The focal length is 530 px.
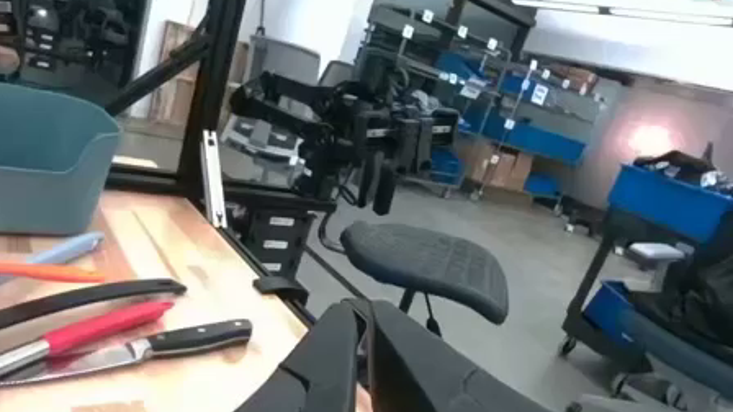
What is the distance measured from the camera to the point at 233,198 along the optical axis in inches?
33.07

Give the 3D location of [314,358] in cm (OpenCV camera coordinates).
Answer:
(-0.8, 2.2, 7.6)

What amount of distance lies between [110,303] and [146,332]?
5.2cm

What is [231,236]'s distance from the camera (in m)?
0.690

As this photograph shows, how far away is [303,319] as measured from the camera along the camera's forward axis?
529mm

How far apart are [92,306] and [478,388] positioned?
43.7 centimetres

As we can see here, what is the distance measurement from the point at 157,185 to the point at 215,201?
0.336ft

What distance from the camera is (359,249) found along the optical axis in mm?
1206

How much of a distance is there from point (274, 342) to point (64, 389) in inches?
7.27

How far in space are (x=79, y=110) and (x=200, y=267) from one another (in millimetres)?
258

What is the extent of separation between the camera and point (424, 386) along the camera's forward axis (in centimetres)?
6.9

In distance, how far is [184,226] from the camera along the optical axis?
2.194ft

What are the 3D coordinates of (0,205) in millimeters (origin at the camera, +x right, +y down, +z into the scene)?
(-340, -1, 462)

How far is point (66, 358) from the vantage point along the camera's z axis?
0.345 meters

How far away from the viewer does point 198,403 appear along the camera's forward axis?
0.357 metres

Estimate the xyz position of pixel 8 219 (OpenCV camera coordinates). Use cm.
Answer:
(-34.1, 1.3, 47.3)

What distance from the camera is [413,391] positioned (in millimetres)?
72

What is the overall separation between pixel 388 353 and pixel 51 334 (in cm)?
35.0
